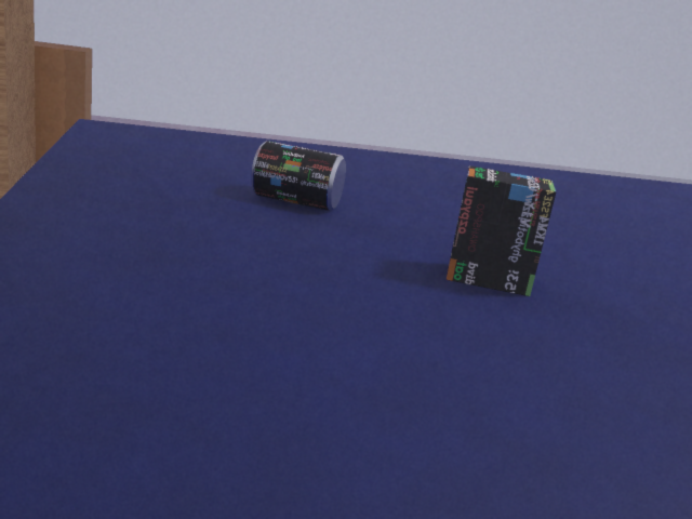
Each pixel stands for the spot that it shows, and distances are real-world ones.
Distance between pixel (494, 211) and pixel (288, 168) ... 297 mm
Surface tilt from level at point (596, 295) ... 0°
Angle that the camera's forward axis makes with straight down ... 69°
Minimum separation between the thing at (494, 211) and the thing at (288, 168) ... 185 mm
